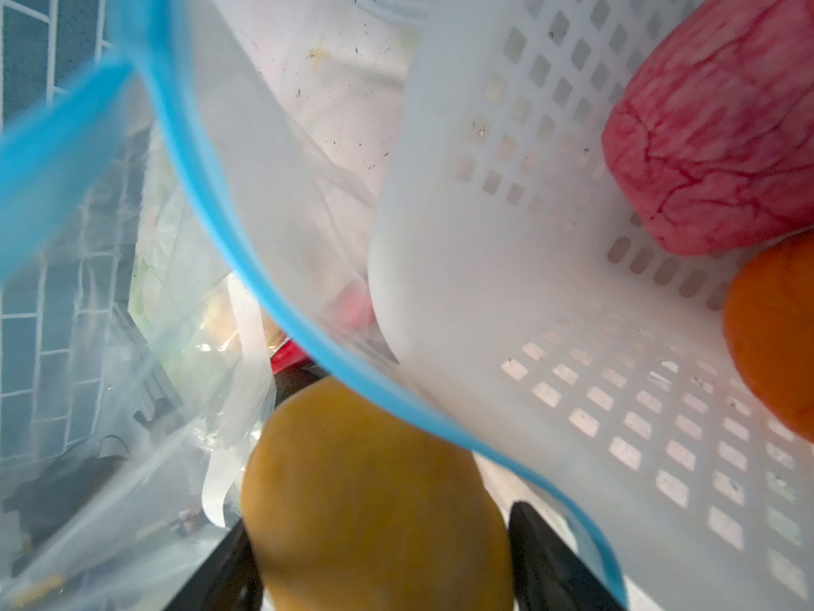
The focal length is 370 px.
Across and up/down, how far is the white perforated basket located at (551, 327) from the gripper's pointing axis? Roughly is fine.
right by 2 inches, up by 1 inch
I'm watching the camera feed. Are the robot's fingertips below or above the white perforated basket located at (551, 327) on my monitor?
below
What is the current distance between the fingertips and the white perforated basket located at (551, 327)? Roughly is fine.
approximately 3 inches
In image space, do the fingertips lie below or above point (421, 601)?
above
